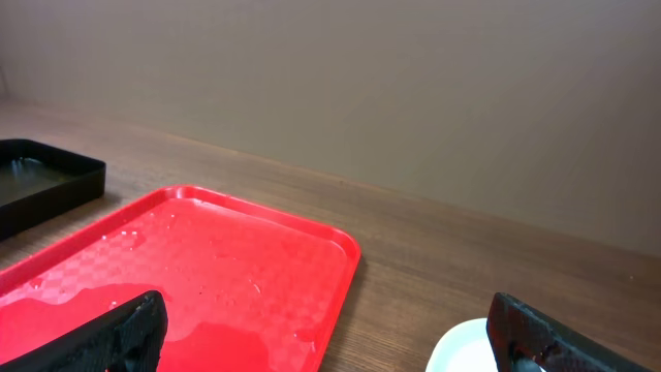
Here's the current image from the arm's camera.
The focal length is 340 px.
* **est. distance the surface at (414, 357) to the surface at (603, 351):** 276 millimeters.
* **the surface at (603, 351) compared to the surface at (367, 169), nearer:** The surface at (603, 351).
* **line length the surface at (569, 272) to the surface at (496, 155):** 203 millimeters.
